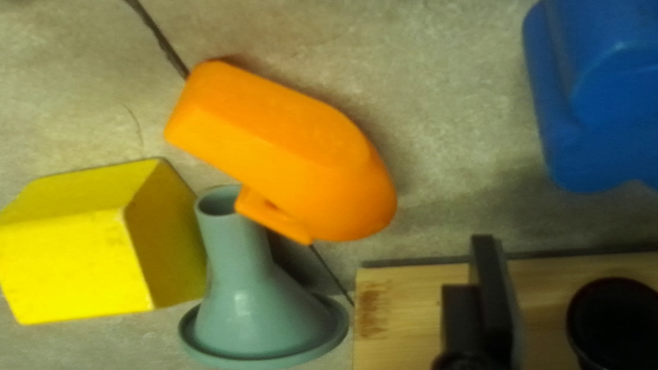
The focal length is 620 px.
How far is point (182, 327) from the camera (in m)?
0.195
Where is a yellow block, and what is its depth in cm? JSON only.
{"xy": [94, 251], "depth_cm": 15.1}
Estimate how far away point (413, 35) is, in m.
0.138
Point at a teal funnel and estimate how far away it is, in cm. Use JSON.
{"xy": [260, 325], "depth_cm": 18.2}
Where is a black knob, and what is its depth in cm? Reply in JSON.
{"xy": [621, 321], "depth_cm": 16.6}
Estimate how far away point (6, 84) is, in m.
0.146
